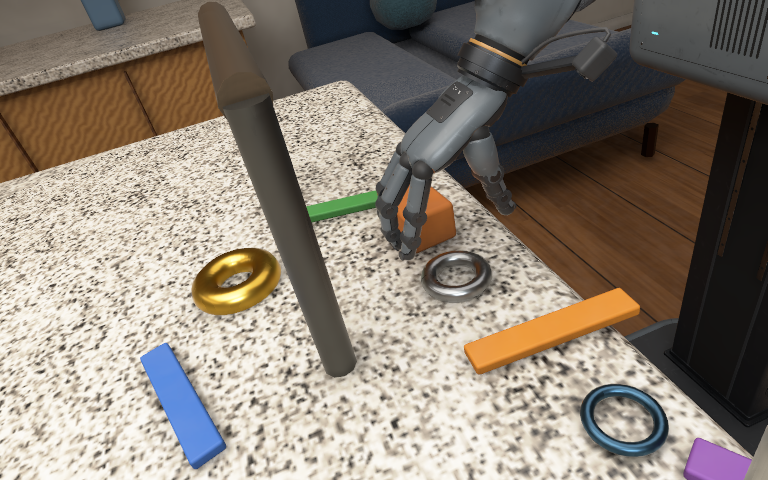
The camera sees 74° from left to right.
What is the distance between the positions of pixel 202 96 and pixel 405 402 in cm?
209.5

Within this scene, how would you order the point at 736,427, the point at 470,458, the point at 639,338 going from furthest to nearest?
1. the point at 639,338
2. the point at 736,427
3. the point at 470,458

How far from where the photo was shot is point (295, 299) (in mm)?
564

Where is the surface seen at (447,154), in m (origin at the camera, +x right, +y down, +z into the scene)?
(0.055, -0.074, 0.440)

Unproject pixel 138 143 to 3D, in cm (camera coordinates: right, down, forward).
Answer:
(-51.8, -20.3, 106.8)

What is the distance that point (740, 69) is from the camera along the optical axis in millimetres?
613

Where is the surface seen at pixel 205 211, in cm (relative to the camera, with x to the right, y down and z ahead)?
(-27.1, -4.3, 76.9)

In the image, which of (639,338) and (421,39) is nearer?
(639,338)

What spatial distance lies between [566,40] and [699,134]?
941 millimetres

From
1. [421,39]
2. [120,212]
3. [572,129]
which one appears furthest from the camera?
[421,39]

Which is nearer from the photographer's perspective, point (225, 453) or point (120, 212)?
point (225, 453)

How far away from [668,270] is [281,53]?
8.419 ft

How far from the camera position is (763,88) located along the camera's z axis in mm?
596

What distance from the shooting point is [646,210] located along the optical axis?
82.81 inches

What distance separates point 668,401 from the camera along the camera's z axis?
0.385 m

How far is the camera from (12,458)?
0.459 m

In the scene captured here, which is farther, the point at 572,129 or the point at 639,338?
the point at 572,129

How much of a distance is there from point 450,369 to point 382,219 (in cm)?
15.2

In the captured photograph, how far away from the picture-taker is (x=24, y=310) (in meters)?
0.646

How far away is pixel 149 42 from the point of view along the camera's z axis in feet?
6.517

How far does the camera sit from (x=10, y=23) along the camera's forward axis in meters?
2.718

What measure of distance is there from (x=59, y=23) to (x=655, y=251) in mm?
3191

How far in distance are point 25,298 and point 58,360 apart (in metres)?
0.171
